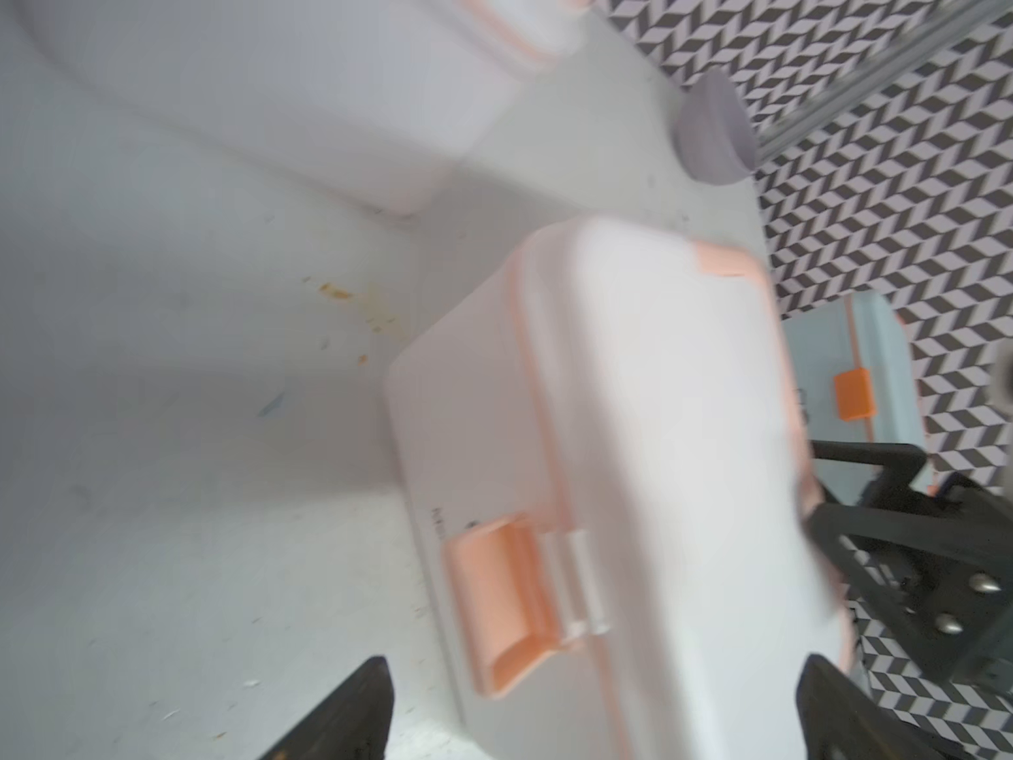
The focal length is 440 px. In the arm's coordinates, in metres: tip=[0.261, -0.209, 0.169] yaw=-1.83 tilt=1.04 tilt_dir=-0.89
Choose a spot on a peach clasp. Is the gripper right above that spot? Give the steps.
Peach clasp: pixel (504, 606)
Where the gripper would land: (328, 610)
Error right in the image ~ 0.016 m
Error up in the image ~ 0.007 m
Image right, in the arm's axes = (cos(yaw), sin(yaw)) = (cos(-1.83), sin(-1.83)) = (-0.256, -0.967)
Image up, in the arm's axes = (-sin(yaw), cos(yaw)) = (0.967, -0.256)
Move = error right * image right + error up * image up = 0.016 * (-0.256, -0.967) + 0.007 * (0.967, -0.256) = (0.003, -0.017) m
New position = tip + move = (0.261, -0.209) + (0.003, -0.017) = (0.264, -0.226) m
Length of the move = sqrt(0.003**2 + (-0.017)**2) = 0.017 m
Lined up (within 0.02 m)? 0.017 < 0.02, so yes
